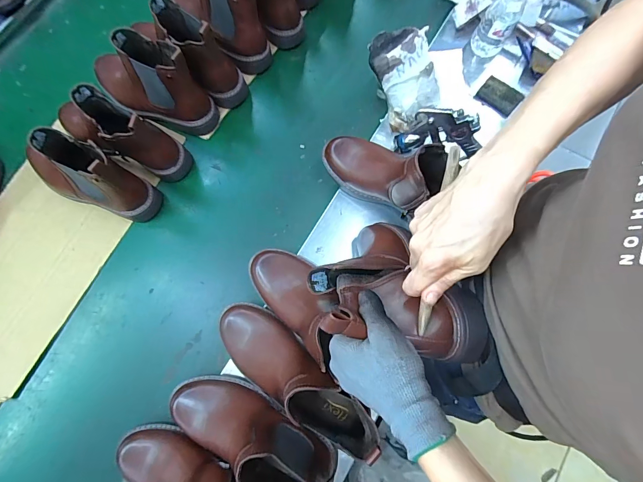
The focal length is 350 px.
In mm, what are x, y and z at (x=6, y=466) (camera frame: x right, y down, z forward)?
(-489, 350, 536)

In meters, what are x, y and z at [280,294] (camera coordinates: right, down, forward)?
(-0.057, 0.074, 0.478)

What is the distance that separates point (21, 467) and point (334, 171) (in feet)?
2.218

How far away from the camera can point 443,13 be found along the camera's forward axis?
0.689 m

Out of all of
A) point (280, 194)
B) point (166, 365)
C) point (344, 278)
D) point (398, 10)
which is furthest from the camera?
point (398, 10)

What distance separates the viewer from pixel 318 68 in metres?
0.699

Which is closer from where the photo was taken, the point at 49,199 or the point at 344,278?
the point at 344,278

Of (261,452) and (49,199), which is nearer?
(261,452)

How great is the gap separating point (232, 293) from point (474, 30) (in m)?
0.663

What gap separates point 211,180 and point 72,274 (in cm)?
28.8

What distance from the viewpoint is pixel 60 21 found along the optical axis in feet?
2.441

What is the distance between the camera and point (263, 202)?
2.048ft

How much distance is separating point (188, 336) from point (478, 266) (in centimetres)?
46.6

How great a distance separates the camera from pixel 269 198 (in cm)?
62.6

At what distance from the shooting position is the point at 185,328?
56.9 centimetres

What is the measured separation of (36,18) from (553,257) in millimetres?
1026

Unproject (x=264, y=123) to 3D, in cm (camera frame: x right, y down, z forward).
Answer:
(-10.8, -22.5, 65.8)

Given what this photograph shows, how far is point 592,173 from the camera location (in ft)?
0.765

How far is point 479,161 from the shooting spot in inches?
11.46

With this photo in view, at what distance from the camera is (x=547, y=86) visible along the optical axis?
0.949 feet

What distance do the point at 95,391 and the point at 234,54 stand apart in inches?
24.89

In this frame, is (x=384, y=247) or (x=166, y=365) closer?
(x=384, y=247)

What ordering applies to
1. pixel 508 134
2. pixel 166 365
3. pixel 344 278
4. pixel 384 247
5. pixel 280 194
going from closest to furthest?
pixel 508 134 → pixel 344 278 → pixel 384 247 → pixel 166 365 → pixel 280 194
